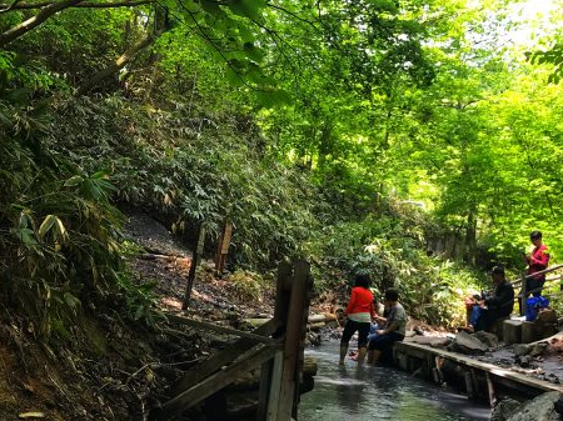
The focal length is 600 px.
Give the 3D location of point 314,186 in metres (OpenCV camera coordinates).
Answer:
(1.44, -1.01, 26.26)

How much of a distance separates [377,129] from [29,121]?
1282cm

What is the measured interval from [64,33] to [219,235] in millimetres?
8054

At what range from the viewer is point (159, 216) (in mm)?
17067

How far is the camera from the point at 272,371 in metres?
6.37

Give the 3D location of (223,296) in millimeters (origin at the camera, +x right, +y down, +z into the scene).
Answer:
(-1448, 2159, 14873)

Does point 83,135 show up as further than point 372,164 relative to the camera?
No

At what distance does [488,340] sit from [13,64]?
12382mm

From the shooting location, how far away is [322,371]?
13.1 metres

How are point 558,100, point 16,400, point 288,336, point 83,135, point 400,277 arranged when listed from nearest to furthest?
point 16,400, point 288,336, point 83,135, point 558,100, point 400,277

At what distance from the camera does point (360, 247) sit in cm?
2365

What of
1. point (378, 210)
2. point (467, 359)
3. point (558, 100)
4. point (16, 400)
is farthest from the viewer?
point (378, 210)

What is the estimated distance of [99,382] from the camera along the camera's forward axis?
18.6 ft

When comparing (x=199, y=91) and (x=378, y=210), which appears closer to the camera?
(x=199, y=91)

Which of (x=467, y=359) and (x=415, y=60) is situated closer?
(x=415, y=60)

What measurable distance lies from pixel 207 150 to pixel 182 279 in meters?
6.31

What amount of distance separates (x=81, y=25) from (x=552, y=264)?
16.0m

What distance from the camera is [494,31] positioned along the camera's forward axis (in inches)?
1174

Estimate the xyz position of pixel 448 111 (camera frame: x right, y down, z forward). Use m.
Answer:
(6.78, -3.98, 24.77)

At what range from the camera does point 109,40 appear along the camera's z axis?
18.6 m

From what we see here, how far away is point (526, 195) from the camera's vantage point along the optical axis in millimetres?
19407

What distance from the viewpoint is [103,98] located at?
1785 centimetres

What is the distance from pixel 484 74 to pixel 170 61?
1965 cm
